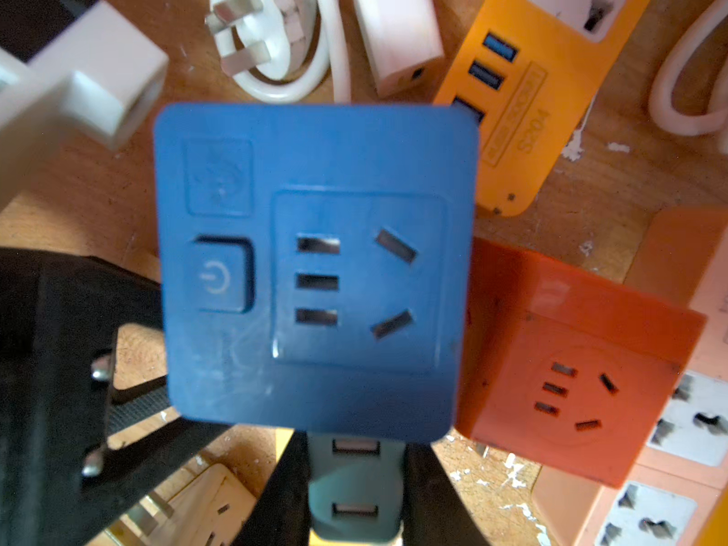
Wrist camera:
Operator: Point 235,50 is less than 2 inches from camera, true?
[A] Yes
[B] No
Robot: [B]
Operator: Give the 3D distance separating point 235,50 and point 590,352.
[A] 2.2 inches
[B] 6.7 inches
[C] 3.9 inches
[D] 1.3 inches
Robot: [B]
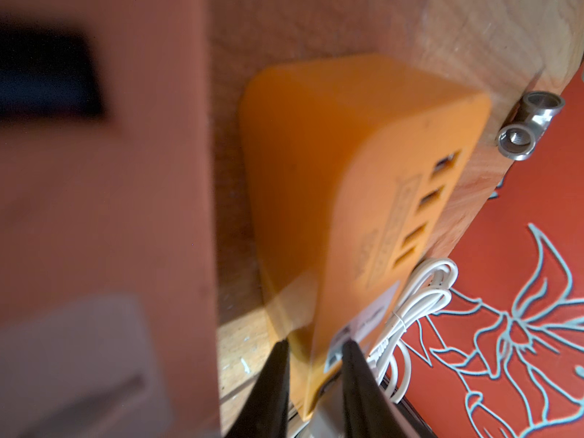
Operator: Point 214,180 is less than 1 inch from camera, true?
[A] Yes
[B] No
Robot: [B]
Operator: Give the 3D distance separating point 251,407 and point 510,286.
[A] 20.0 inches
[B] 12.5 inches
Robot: [A]
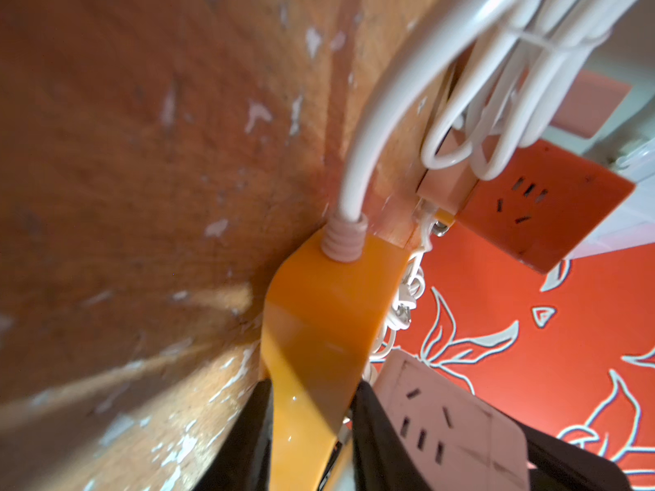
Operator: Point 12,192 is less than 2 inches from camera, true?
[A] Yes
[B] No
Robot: [A]
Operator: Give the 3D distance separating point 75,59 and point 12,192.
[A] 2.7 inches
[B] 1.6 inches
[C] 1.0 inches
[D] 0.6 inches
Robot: [D]
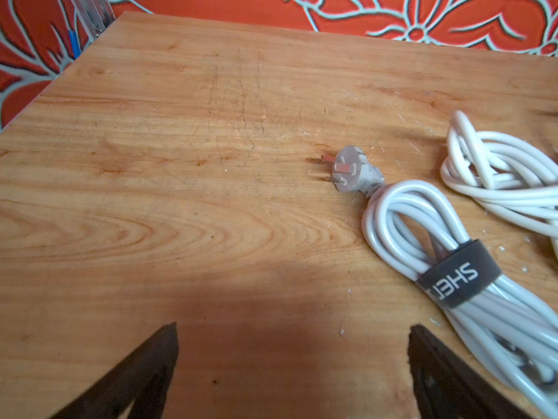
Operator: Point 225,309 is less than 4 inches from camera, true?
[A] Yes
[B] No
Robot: [B]
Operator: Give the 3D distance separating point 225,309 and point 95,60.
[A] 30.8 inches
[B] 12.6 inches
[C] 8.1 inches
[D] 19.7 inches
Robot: [B]
